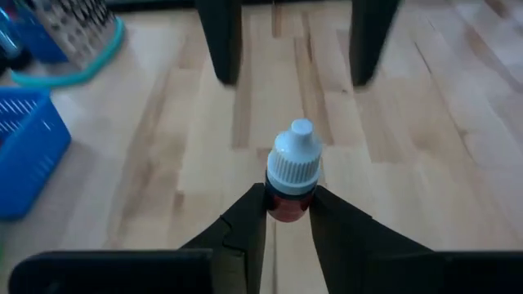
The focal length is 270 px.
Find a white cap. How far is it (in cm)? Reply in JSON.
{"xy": [292, 160], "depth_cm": 7.7}
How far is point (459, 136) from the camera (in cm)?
24.7
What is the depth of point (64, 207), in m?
0.232
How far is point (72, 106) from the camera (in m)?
0.307
